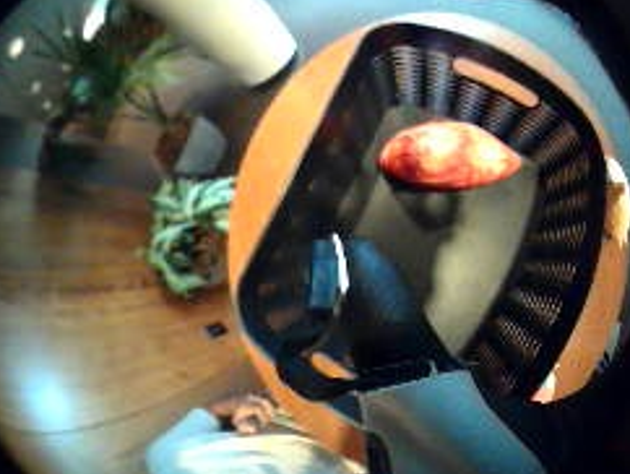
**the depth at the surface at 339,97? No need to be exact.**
About 204 mm

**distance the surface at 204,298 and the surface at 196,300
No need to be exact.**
About 63 mm

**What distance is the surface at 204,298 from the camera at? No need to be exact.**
About 1059 mm

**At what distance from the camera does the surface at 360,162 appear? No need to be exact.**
About 312 mm

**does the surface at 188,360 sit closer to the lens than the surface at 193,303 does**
Yes

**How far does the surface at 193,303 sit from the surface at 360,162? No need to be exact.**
About 1105 mm

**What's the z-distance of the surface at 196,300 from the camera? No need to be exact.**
About 998 mm

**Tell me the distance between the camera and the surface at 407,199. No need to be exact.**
About 295 mm

